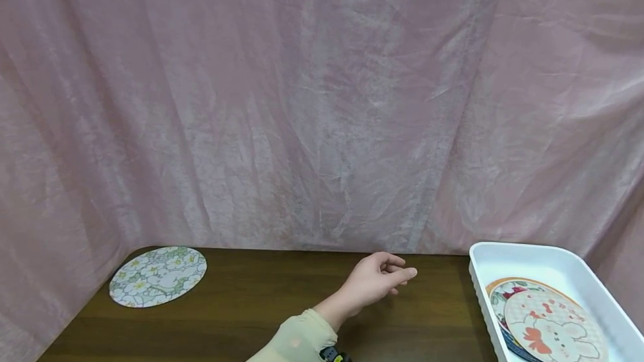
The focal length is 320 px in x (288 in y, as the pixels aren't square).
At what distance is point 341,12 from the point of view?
0.429 meters

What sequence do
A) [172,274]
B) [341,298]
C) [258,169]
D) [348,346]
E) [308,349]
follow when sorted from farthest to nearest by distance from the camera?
[172,274] > [258,169] > [348,346] > [341,298] > [308,349]

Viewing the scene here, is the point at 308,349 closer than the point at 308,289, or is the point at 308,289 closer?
the point at 308,349

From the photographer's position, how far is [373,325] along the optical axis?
1.879 feet

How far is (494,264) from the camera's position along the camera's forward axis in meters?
0.654

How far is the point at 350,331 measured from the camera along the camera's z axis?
1.847 feet

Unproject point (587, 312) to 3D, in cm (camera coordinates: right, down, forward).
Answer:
(52.6, 28.8, 55.6)

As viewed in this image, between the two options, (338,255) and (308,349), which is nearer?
(308,349)

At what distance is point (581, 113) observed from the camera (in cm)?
46.9

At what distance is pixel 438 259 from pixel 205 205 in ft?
1.801

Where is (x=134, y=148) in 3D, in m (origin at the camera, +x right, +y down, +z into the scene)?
(-0.336, -0.064, 0.629)

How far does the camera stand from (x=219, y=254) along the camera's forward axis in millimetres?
781

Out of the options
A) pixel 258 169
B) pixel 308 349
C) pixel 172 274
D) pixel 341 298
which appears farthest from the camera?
pixel 172 274

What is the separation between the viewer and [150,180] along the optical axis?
66.9 centimetres

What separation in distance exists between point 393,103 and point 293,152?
0.664 ft

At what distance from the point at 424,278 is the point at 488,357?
211mm

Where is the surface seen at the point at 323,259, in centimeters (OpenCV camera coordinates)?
(0.3, 20.6, 74.5)

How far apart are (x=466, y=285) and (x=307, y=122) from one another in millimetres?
508

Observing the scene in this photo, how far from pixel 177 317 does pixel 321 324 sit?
0.333m

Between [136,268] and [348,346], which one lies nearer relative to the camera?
[348,346]

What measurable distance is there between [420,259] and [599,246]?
402 millimetres

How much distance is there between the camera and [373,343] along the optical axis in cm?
53.9

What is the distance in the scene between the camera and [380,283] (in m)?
0.488
